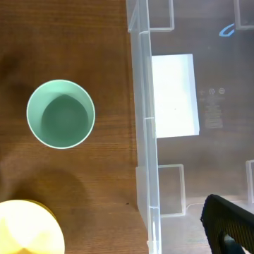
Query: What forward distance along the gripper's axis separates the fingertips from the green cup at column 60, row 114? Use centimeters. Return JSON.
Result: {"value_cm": 23.9}
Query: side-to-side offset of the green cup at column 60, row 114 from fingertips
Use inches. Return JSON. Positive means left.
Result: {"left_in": 2.0}
